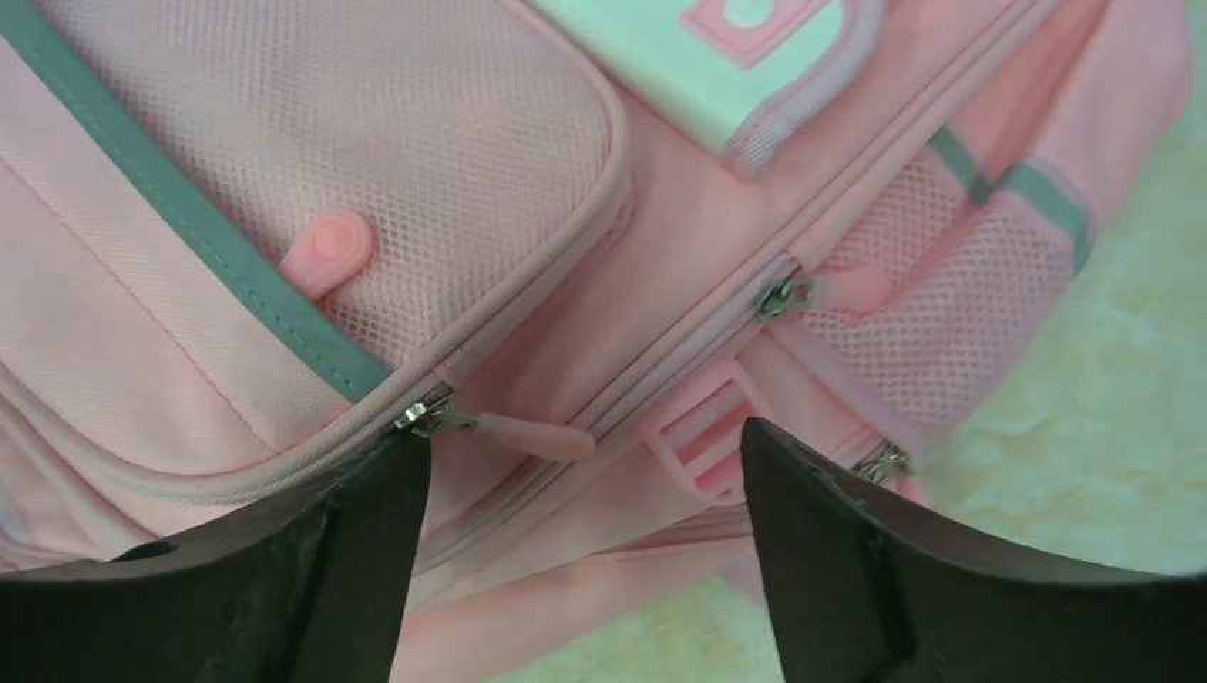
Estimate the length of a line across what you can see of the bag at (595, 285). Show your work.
Real size ≈ 17.0 cm
Opposite edges: (595, 66), (595, 625)
Apparent size = 625 - 66 = 559 px
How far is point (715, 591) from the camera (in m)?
0.218
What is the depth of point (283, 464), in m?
0.119
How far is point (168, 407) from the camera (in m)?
0.128
